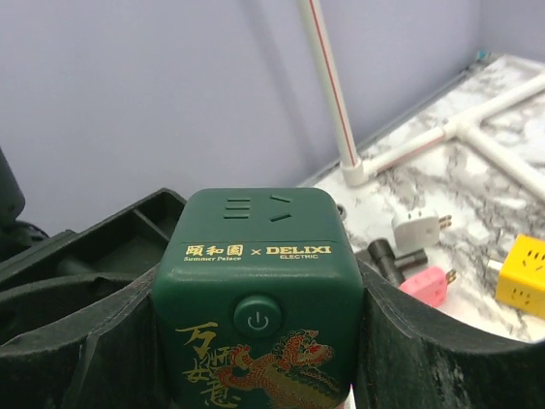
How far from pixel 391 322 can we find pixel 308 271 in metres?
0.023

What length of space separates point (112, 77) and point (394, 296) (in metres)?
0.483

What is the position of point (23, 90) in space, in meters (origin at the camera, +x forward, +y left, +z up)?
(0.444, 0.287, 0.131)

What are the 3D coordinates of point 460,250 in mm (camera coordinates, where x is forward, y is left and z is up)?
(482, -243, -59)

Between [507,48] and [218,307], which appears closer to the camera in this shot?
[218,307]

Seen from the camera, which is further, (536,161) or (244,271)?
(536,161)

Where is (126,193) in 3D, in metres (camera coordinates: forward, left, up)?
(0.567, 0.217, 0.016)

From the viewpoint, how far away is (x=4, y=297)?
135 mm

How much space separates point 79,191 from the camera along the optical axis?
53.4cm

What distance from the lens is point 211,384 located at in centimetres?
10.5

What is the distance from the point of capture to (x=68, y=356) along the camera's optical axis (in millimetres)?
66

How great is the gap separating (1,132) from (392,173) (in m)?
0.542

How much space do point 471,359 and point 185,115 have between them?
1.785ft

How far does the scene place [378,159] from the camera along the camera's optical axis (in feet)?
1.995

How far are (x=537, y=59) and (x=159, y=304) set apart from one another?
82.2 cm

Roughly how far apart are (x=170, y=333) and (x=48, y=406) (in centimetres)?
3.9

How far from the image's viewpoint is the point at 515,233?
47.2 centimetres

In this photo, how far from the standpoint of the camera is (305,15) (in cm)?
42.9

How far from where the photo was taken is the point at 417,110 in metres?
0.721

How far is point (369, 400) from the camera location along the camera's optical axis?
10.5cm

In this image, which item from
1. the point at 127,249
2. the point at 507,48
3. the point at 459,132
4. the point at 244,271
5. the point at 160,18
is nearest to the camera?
the point at 244,271

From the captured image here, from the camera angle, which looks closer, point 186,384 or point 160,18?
point 186,384

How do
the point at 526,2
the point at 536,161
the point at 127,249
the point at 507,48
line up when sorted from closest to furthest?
the point at 127,249
the point at 536,161
the point at 526,2
the point at 507,48
